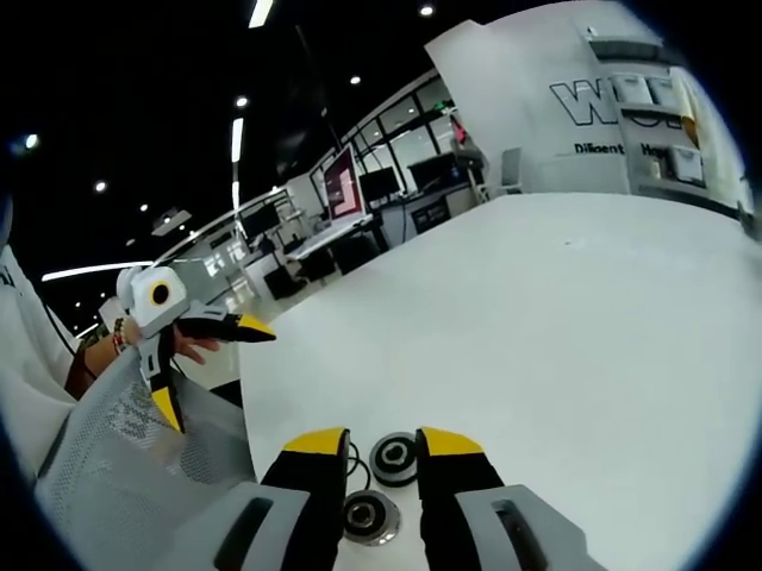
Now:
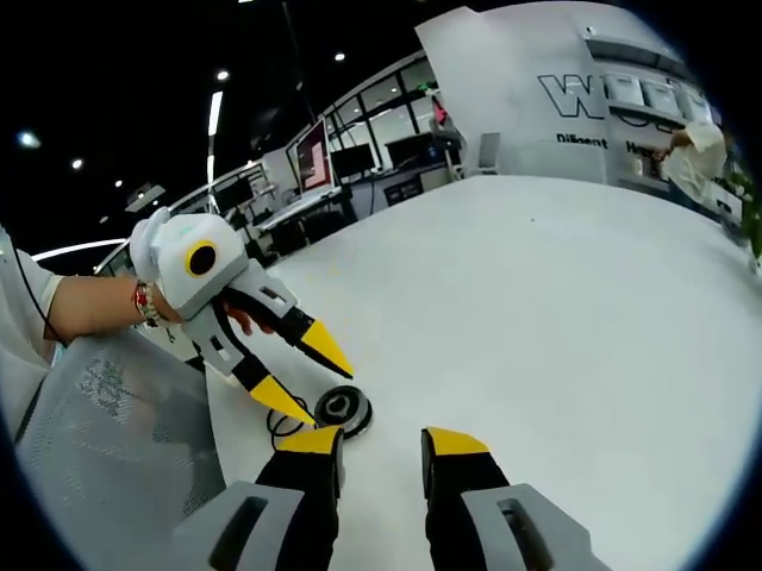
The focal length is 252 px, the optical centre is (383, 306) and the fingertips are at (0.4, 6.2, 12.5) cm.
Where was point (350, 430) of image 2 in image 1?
[407, 477]
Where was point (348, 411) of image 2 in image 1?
[405, 460]
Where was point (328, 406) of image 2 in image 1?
[384, 454]
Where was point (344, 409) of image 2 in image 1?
[402, 458]
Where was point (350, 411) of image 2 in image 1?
[407, 460]
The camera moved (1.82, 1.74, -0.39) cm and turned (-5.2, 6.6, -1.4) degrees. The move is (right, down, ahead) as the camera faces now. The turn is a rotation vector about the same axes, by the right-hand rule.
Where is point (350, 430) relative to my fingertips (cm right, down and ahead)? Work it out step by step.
Match in image 1: (407, 477)
Lens distortion: too large to triangulate
Depth: about 15.8 cm
Right of the camera: about -2.2 cm
Down from the camera: about 8.5 cm
Offset = (right, down, depth) - fingertips = (-2.2, 8.5, 15.8) - (0.4, 6.2, 12.5) = (-2.6, 2.3, 3.3) cm
Between the fingers? no
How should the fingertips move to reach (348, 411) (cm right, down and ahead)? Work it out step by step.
Match in image 1: (405, 460)
Lens distortion: too large to triangulate
Depth: about 16.6 cm
Right of the camera: about -2.4 cm
Down from the camera: about 7.4 cm
Offset = (right, down, depth) - fingertips = (-2.4, 7.4, 16.6) - (0.4, 6.2, 12.5) = (-2.8, 1.2, 4.1) cm
Between the fingers? no
